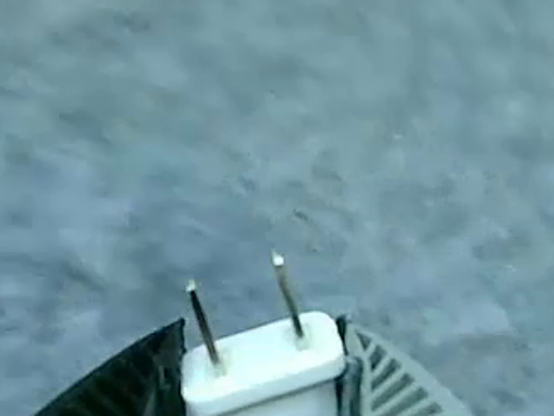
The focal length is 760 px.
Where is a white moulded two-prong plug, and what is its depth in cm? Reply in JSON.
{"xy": [260, 384], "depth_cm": 11.4}
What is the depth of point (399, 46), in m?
0.136
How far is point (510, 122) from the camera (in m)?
0.133
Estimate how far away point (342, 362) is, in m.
0.115
